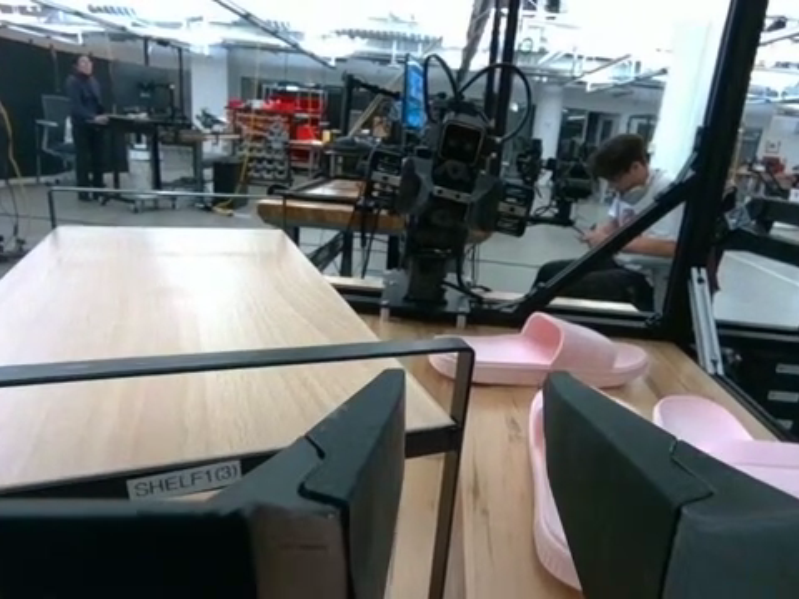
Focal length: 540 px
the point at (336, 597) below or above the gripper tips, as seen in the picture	below
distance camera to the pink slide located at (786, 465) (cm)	36.9
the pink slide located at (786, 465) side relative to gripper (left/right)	right
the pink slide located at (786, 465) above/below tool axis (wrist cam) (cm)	down 17.5
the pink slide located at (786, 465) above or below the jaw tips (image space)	below
